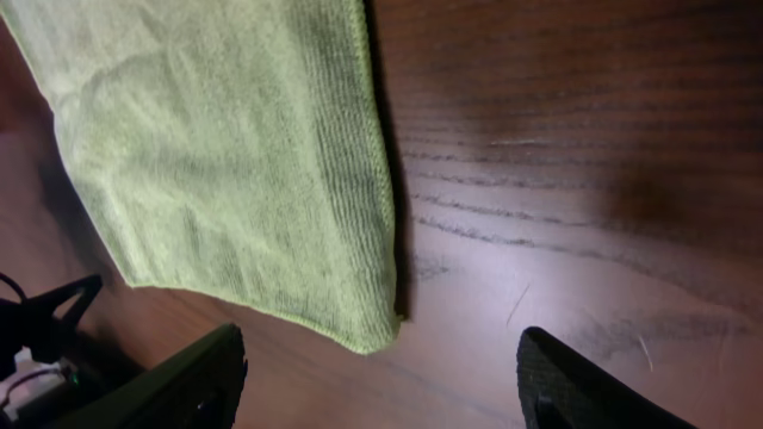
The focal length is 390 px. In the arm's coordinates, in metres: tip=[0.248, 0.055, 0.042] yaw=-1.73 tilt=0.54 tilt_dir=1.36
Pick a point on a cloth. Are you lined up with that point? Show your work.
Cloth: pixel (208, 94)
Going straight down, the gripper lands at: (459, 258)
Offset right in the picture: about -0.132 m
Offset up in the picture: about 0.050 m
Picture right, in the arm's axes = (cos(yaw), sin(yaw)) = (cos(-1.73), sin(-1.73)) = (-0.159, -0.987)
Picture up, in the arm's axes = (-sin(yaw), cos(yaw)) = (0.987, -0.159)
Move = offset right * picture right + offset up * picture up = -0.132 * (-0.159, -0.987) + 0.050 * (0.987, -0.159) = (0.070, 0.122) m
Goal = tip + move = (0.248, 0.055) + (0.070, 0.122) = (0.318, 0.177) m
Length of the move = sqrt(0.070^2 + 0.122^2) = 0.141 m
Lined up (within 0.02 m)? 0.141 >= 0.02, so no
